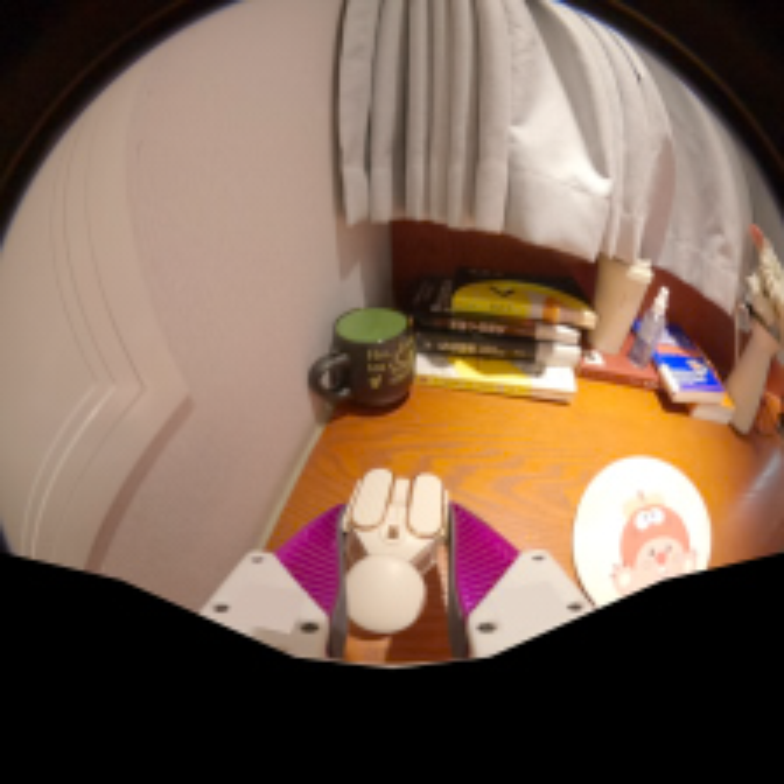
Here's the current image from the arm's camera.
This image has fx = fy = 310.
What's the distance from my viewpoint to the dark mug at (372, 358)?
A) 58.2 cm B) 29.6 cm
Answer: B) 29.6 cm
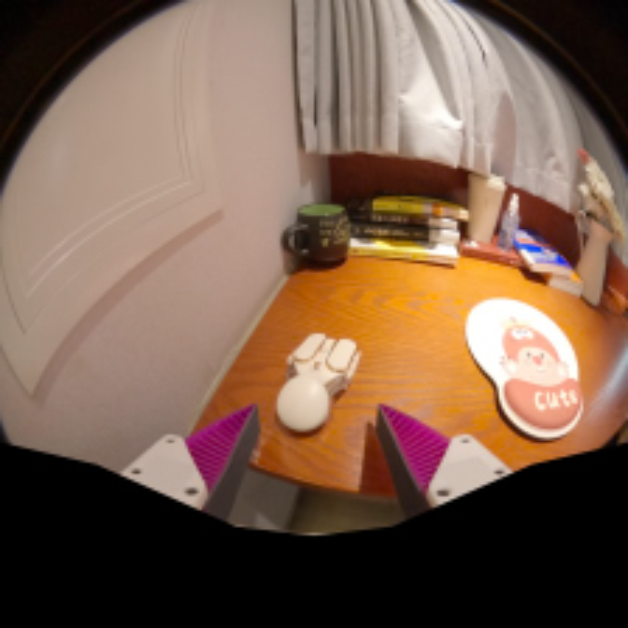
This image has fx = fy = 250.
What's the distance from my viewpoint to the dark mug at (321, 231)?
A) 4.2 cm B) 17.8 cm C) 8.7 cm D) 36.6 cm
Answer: D) 36.6 cm
